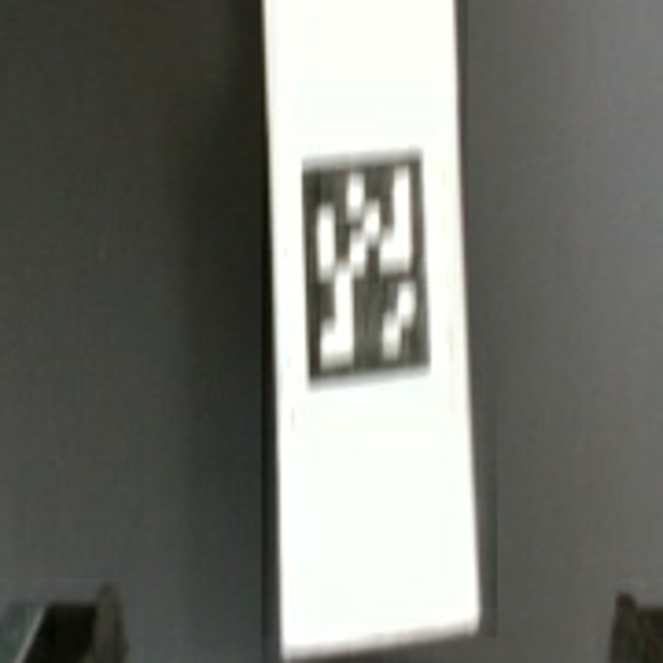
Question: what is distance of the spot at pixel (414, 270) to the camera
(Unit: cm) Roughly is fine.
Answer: 9 cm

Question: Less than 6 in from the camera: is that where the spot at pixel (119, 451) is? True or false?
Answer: True

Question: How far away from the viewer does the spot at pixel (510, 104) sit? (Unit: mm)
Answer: 124 mm

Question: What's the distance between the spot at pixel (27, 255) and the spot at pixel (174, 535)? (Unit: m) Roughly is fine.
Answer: 0.04 m

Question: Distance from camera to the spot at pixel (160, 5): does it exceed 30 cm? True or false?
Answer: False

